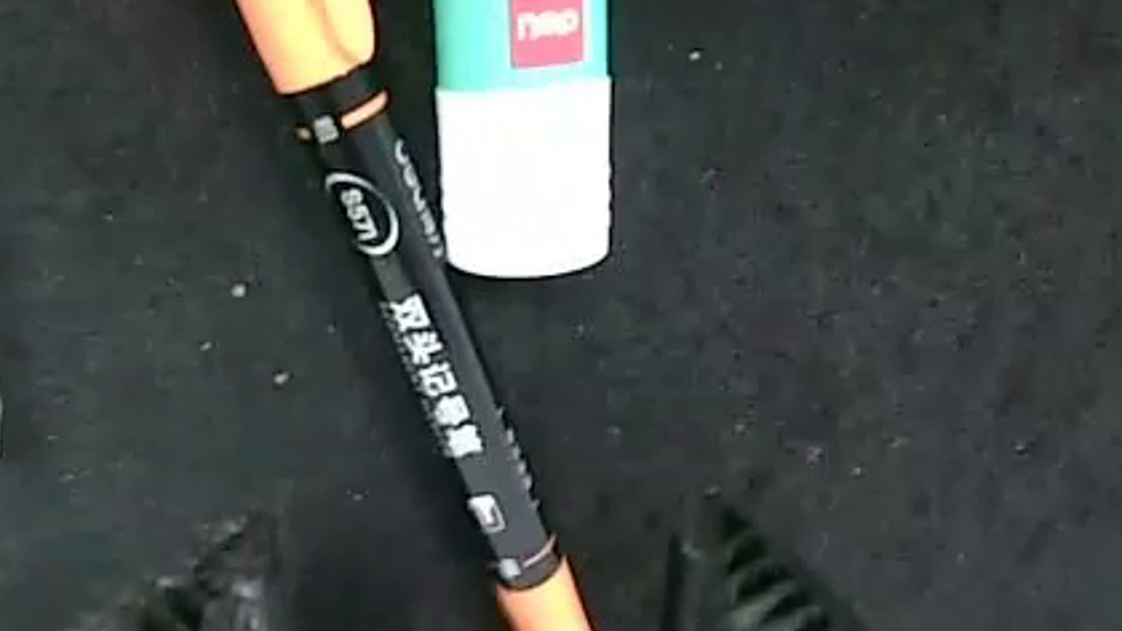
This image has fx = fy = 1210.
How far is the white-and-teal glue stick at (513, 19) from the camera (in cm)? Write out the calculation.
True span ≈ 1.9 cm
Endpoints: (435, 20), (603, 18)
Span in pixels = √((603 − 435)² + (20 − 18)²) = 168 px
Distance from the camera = focal length × true span / span in pixels = 1210 × 1.9 / 168 = 13.7 cm
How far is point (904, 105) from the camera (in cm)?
17.1
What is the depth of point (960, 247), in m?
0.182
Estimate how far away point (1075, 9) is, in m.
0.174
